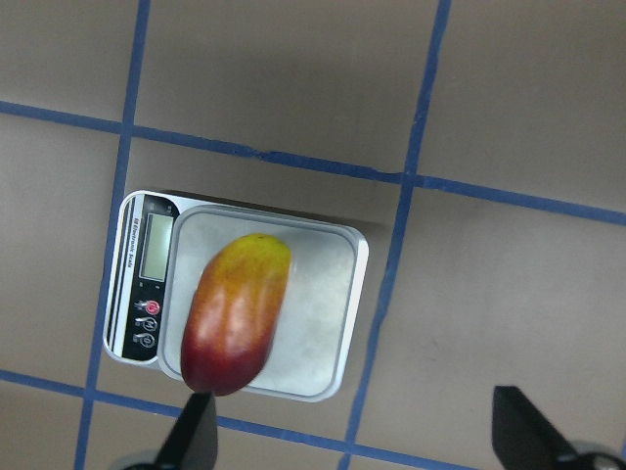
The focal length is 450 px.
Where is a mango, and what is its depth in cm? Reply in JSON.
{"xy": [242, 286], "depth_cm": 30.6}
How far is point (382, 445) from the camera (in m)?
0.400
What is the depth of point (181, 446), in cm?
11.4
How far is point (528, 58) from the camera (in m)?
0.359
